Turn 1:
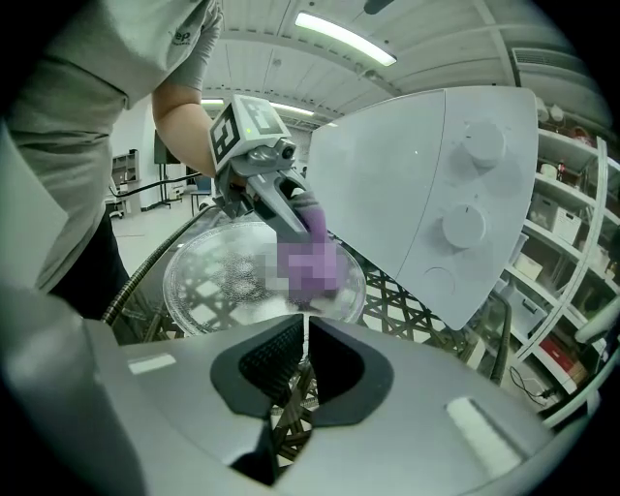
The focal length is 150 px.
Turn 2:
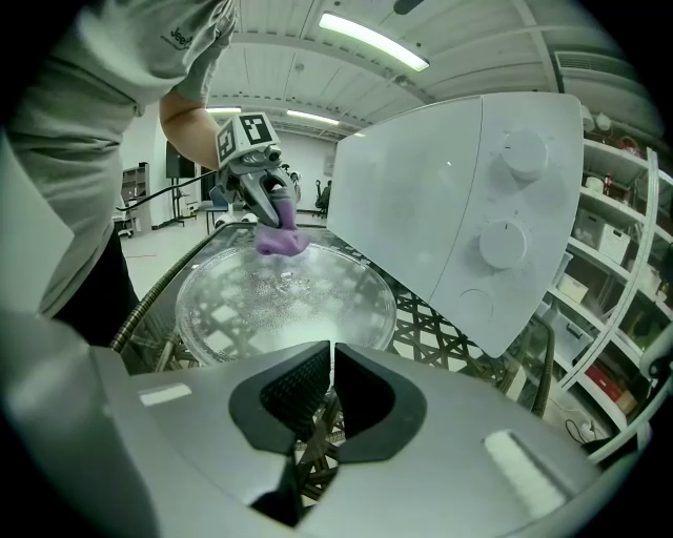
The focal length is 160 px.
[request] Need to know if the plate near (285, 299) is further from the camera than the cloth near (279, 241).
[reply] no
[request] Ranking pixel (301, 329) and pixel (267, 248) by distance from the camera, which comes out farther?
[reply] pixel (267, 248)
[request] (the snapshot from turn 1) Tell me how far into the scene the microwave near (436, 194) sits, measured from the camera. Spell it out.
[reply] four inches
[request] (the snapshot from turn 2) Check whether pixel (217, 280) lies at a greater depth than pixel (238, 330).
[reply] yes
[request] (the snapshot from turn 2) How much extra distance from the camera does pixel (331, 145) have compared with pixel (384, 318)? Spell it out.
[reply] one hundred sixty-six inches
